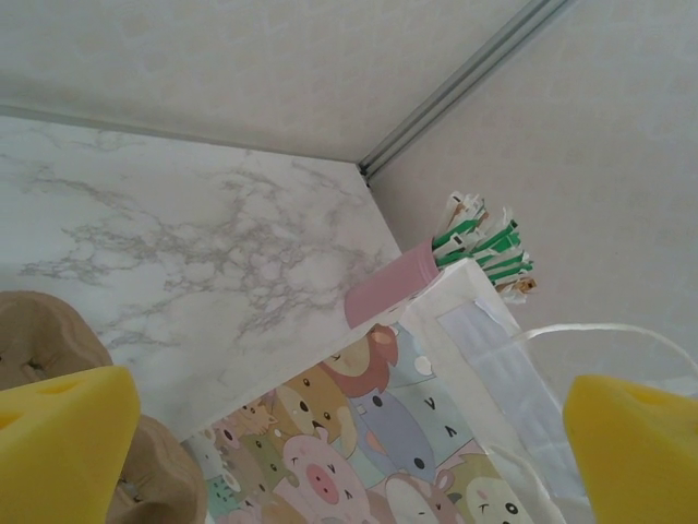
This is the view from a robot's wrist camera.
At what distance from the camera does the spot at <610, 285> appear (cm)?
Approx. 62.5 centimetres.

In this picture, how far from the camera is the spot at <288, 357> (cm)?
Approx. 48.5 centimetres.

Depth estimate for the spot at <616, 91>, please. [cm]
Approx. 60.0 centimetres.

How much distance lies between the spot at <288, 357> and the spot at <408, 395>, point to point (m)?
Approx. 0.303 metres.

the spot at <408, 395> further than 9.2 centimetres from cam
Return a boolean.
True

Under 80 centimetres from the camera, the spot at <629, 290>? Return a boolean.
True

